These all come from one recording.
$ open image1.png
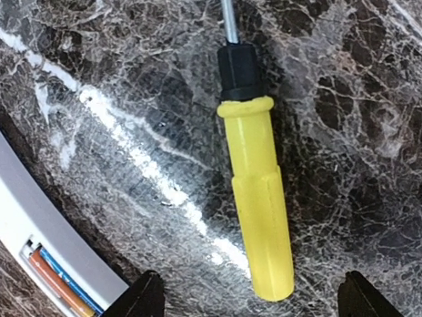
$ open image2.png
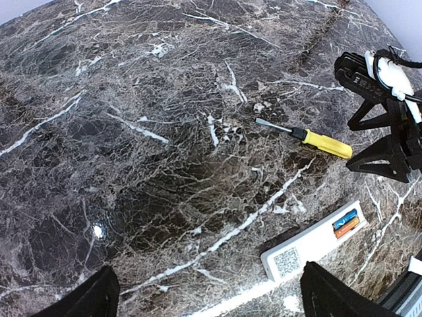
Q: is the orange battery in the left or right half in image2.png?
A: Right.
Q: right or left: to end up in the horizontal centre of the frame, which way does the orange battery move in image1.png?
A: Right.
